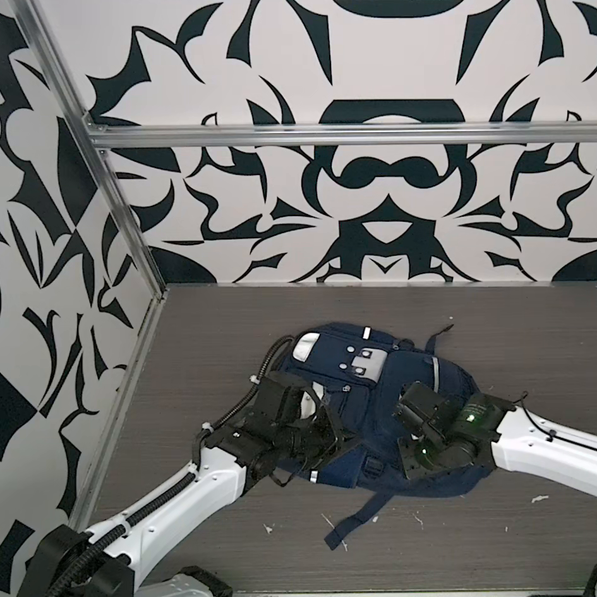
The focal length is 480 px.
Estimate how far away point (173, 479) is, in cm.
53.2
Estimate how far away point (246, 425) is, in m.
0.664
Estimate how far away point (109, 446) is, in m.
1.011
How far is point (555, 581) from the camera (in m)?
0.802
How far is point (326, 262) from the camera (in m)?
1.242
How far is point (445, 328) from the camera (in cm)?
113.6
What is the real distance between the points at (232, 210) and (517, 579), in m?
0.958
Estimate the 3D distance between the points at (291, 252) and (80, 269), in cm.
46.6
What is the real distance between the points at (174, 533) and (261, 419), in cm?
19.1
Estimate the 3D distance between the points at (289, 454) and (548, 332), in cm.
72.6
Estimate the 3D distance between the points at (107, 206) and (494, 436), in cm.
97.1
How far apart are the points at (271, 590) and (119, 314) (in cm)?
71.0
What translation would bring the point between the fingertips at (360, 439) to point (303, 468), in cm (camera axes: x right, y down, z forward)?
-9.1, 3.5, -5.4
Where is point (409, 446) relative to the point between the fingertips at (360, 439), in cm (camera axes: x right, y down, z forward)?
7.7, -0.7, -8.5
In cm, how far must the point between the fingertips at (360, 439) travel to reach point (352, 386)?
12.5
